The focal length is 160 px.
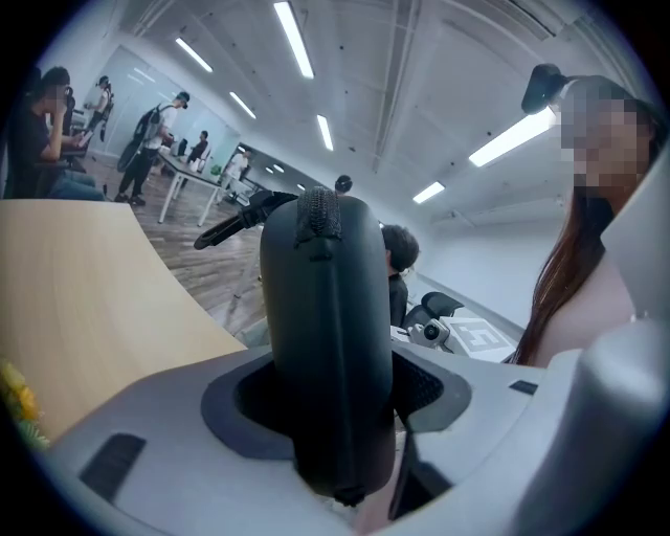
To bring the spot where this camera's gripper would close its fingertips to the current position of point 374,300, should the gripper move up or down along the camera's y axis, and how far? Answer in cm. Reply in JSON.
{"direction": "up", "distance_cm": 3.7}

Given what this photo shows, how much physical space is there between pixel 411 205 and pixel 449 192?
1.501 metres

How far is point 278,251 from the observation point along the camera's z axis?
2.79 inches

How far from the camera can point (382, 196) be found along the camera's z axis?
4582 mm

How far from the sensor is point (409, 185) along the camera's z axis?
154.67 inches

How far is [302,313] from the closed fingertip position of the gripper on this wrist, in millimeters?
59

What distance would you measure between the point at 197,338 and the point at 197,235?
2.323 m

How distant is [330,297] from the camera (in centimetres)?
6.6

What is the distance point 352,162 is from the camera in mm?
4349

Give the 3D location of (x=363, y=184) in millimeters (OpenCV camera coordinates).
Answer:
(816, -2495, 4537)

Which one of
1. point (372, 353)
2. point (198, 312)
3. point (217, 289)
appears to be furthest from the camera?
point (217, 289)

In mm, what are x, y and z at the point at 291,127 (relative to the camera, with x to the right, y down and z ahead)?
(-1390, -4233, 3831)

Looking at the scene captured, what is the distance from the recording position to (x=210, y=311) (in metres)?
1.110

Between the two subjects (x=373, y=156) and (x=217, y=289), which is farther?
(x=373, y=156)

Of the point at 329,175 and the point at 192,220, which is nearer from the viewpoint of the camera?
the point at 192,220

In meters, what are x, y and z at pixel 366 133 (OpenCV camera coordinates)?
(0.704, -3.143, 3.091)

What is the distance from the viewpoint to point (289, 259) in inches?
2.71

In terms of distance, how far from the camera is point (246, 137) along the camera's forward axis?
4.027m

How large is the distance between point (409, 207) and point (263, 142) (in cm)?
515.7

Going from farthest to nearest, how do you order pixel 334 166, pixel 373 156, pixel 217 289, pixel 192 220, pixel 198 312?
pixel 334 166 → pixel 373 156 → pixel 192 220 → pixel 217 289 → pixel 198 312

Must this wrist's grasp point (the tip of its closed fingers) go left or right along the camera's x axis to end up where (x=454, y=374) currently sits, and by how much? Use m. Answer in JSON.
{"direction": "right", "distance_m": 0.048}

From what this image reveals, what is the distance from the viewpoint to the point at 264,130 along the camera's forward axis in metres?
3.906

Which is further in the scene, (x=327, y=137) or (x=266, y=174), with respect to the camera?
(x=266, y=174)

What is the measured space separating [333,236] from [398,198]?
5.248 metres

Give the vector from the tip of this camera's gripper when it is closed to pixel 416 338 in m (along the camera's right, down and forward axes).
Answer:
(0.081, 0.029, 0.049)

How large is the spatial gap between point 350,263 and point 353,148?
505.5 cm

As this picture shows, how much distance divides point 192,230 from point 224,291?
4.056 ft
